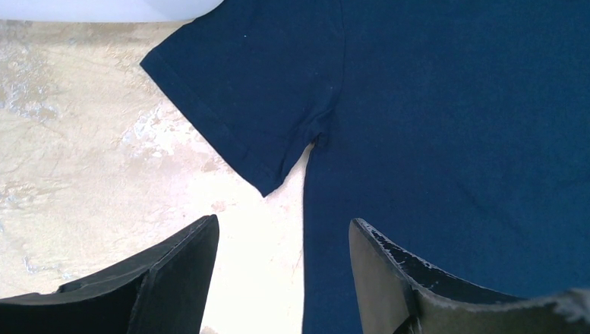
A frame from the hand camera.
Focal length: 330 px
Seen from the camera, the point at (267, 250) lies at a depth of 11.9 inches.
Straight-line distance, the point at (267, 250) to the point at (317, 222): 2.1 inches.
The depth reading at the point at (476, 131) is 11.9 inches.
